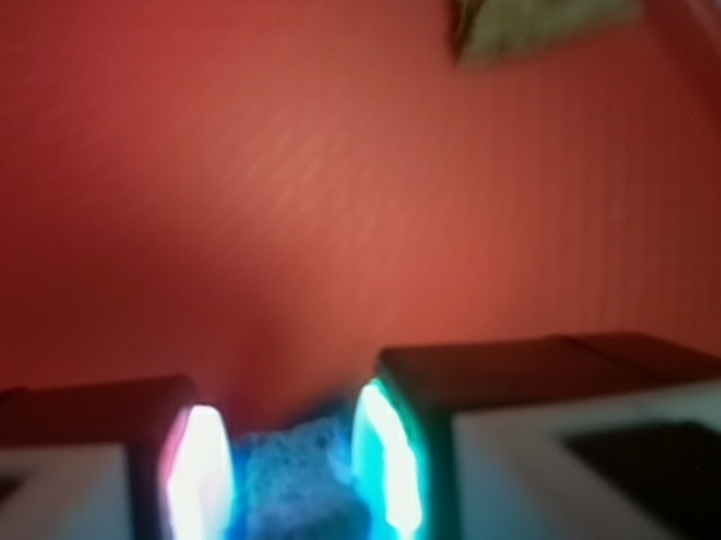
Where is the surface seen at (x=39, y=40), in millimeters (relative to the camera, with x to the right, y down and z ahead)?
(-80, -57, 107)

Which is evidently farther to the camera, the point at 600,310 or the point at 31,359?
the point at 600,310

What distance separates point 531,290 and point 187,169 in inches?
4.12

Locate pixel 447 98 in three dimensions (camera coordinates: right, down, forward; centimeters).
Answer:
(2.4, -4.8, 13.7)

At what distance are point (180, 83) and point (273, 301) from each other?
6.2 cm

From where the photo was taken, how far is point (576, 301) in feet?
0.512

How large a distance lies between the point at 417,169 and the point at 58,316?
4.08 inches

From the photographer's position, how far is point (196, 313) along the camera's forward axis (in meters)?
0.126

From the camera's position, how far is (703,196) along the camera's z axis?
0.164m

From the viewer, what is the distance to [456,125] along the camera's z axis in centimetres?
13.9

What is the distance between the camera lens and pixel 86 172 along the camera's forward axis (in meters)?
0.115

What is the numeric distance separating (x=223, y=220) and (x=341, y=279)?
0.036 m

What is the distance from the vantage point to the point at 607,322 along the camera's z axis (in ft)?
0.524

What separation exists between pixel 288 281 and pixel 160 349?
1.51 inches

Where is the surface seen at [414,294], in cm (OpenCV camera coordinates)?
(1.5, 0.7, 14.2)

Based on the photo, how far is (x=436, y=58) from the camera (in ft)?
0.444

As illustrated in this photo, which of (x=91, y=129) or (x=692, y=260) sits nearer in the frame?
(x=91, y=129)

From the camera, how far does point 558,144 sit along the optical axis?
148mm

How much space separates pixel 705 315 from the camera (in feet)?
0.560
